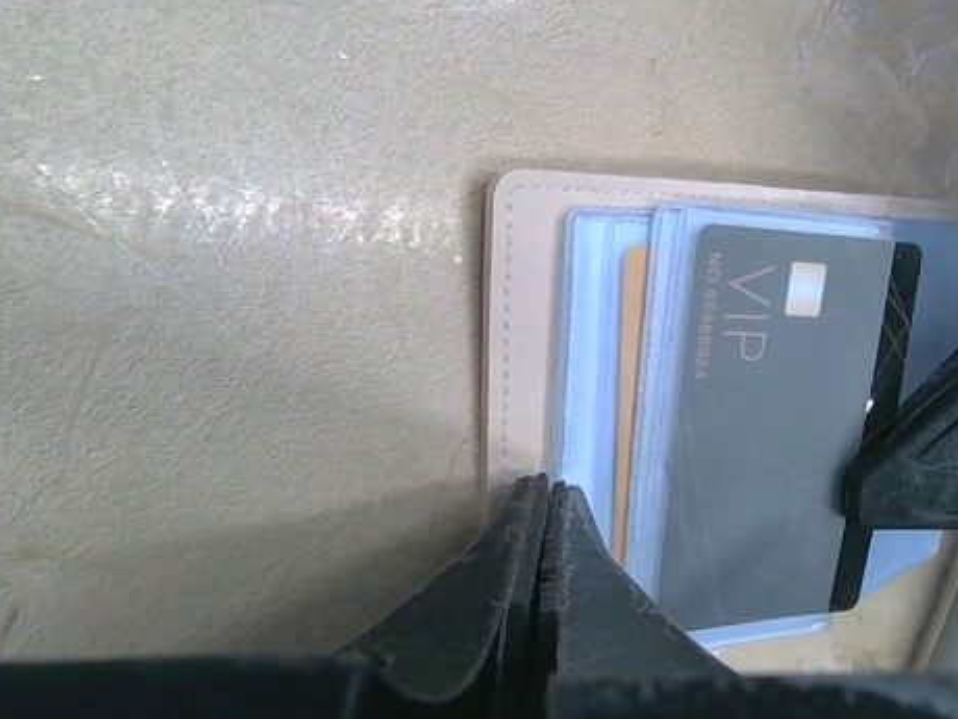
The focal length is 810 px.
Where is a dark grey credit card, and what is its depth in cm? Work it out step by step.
Position in the image: (784, 315)
Endpoints: (750, 619), (797, 234)
Apparent size = sqrt((797 - 750)**2 + (619 - 234)**2) = 388 px
Real size ~ 8.4 cm
Depth = focal length * real size / apparent size = 810 * 8.4 / 388 = 17.5 cm
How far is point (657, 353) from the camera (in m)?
0.156
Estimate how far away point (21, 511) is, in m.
0.104
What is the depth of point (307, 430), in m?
0.126
